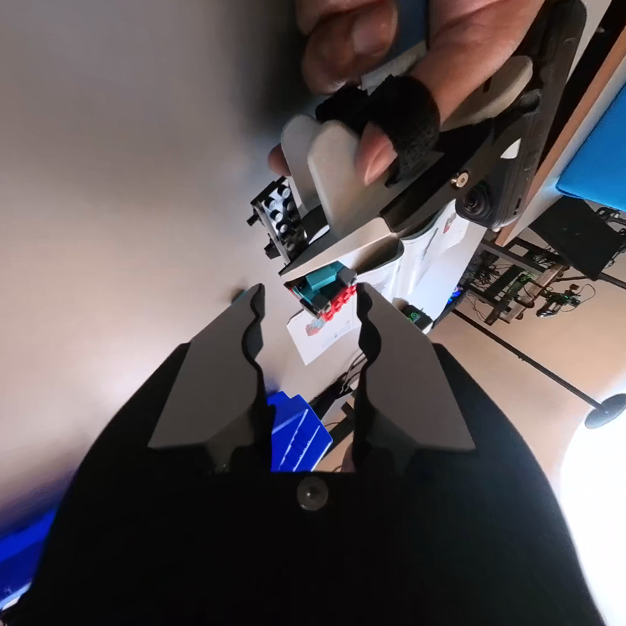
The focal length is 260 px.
Relative to the camera, the spot at (603, 29) sits at a depth of 0.647 m.
The 3D distance between the spot at (248, 206) and the spot at (374, 401) comes to 0.158 m.
The spot at (319, 0) has a depth from the camera of 0.098 m.
From the viewpoint of this photo, the spot at (248, 206) is 0.180 m away.
Seen from the camera, of the spot at (372, 207) and the spot at (374, 401) the further one is the spot at (372, 207).
